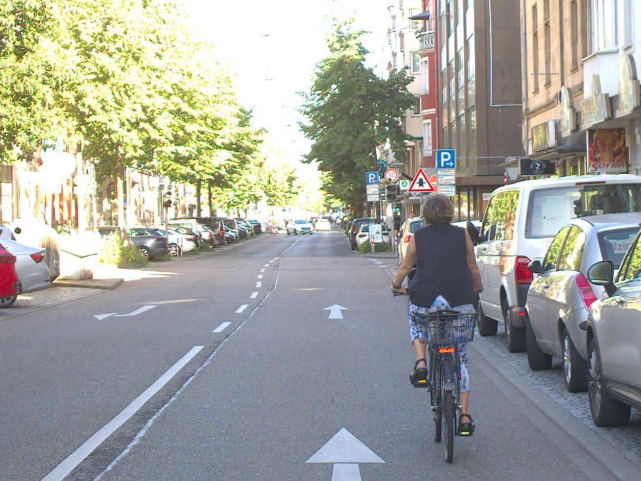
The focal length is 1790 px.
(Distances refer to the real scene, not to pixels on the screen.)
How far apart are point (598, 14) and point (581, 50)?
3171 millimetres

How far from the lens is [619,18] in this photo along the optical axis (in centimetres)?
3883

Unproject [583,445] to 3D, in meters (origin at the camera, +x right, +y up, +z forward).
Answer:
(1.80, -1.39, 12.19)

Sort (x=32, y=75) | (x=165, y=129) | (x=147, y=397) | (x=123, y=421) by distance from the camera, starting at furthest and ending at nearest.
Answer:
(x=165, y=129)
(x=32, y=75)
(x=147, y=397)
(x=123, y=421)

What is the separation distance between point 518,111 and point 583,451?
213 ft

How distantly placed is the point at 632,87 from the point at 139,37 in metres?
29.6

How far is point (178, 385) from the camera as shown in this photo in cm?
1652

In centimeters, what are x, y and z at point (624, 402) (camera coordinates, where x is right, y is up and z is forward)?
(214, -114, 1258)

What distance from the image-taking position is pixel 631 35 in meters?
38.0

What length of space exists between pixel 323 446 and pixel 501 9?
65361 mm

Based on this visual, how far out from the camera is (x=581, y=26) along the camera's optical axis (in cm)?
4717

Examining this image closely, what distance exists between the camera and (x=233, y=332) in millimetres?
23644

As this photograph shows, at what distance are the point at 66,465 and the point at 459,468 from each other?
8.00ft

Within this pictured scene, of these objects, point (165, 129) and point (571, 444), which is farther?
point (165, 129)

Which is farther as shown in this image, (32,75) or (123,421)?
(32,75)

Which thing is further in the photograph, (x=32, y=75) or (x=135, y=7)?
(x=135, y=7)

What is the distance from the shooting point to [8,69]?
3877cm

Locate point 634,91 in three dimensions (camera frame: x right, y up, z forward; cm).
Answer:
(578, 272, 3286)

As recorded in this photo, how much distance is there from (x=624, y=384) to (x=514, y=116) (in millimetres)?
64015

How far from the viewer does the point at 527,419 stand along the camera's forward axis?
13.7 meters

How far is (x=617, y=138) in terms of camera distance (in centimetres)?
3746

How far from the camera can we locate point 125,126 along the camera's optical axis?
63499 millimetres

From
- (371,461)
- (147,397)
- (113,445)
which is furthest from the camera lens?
(147,397)
